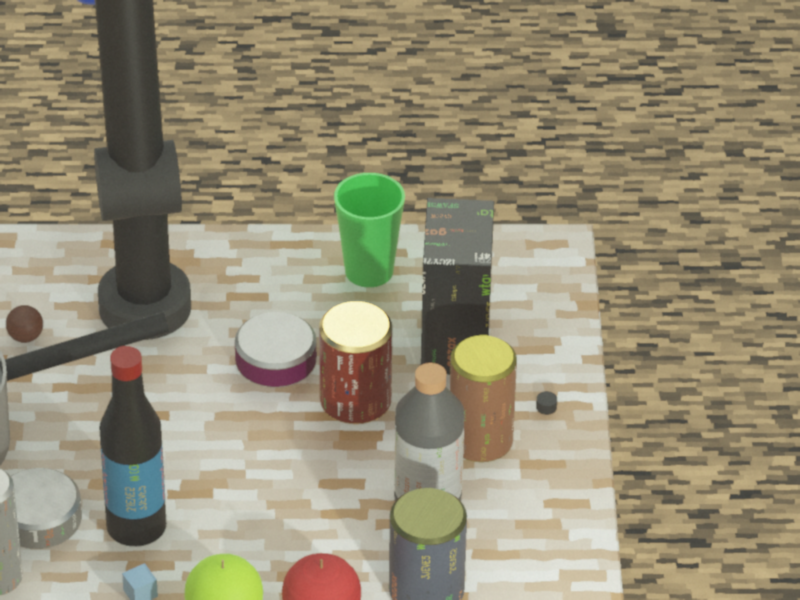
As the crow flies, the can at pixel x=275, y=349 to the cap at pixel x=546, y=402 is 0.28 meters.
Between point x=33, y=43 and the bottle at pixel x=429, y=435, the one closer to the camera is the bottle at pixel x=429, y=435.
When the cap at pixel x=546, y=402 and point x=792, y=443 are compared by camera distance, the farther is point x=792, y=443.
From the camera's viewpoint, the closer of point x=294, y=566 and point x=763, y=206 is point x=294, y=566.
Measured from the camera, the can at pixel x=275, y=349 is 3.46 meters away.
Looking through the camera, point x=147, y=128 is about 3.37 meters away.
